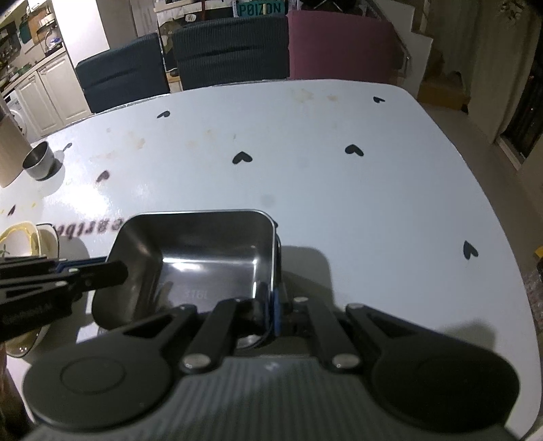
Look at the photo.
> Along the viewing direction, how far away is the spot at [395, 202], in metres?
0.255 metres.
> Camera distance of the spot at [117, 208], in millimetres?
263 millimetres.
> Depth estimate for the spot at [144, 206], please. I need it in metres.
0.262 metres.
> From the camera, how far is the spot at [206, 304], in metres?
0.171 metres.
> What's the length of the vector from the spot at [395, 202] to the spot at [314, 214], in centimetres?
9.5 centimetres.
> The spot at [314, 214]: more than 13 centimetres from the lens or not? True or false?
True.
